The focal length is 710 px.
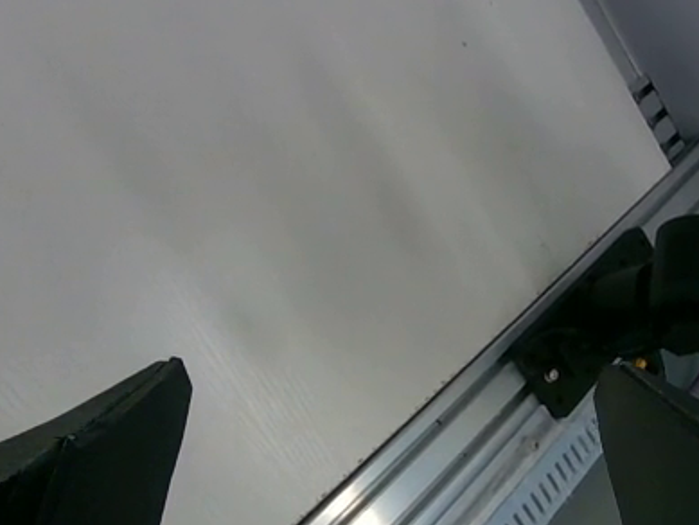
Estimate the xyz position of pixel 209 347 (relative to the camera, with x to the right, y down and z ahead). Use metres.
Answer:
(-0.080, 0.050, 0.413)

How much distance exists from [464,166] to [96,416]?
46.2 cm

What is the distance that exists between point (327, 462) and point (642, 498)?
32.8 centimetres

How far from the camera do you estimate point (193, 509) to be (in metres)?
0.386

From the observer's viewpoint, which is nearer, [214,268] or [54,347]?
[54,347]

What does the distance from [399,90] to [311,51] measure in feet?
0.240

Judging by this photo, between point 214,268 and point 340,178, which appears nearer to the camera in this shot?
point 214,268

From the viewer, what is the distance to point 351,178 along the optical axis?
0.490 metres

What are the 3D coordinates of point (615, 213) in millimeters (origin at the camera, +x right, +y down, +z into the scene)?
(240, -45, 622)

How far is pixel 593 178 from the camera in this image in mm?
619

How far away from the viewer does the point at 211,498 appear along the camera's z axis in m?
0.392

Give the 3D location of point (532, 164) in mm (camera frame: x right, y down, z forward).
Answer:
(153, -82, 583)

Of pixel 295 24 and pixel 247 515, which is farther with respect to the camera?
pixel 295 24

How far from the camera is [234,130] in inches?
17.95

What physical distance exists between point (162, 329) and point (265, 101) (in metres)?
0.166

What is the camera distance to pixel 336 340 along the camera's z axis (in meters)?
0.454

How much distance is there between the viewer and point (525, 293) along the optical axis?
54.5 cm

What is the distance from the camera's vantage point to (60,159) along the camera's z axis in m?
0.400

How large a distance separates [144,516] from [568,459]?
0.460 meters

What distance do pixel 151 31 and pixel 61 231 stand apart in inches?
5.49

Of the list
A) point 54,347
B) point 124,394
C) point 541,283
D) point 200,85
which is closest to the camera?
point 124,394

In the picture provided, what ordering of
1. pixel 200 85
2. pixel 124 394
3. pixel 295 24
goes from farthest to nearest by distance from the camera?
pixel 295 24 → pixel 200 85 → pixel 124 394

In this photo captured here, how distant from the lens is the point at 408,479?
0.455 meters
